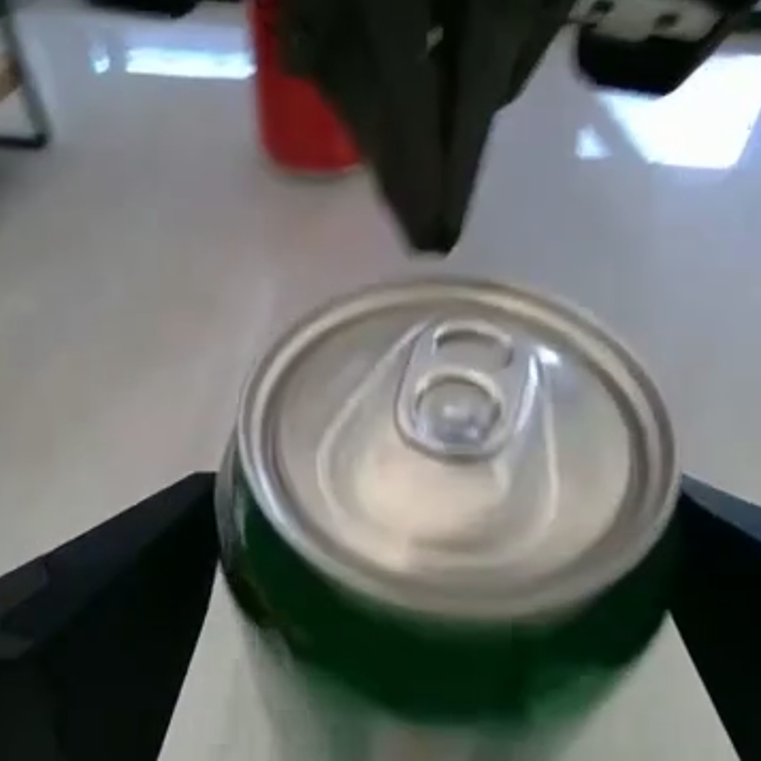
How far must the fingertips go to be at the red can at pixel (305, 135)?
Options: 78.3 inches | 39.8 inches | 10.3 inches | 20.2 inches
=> 10.3 inches
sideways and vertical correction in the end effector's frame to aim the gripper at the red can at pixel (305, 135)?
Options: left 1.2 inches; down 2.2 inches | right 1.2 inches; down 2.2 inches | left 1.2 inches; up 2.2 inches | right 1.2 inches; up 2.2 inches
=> left 1.2 inches; up 2.2 inches
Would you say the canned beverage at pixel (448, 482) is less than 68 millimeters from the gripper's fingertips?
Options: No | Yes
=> Yes
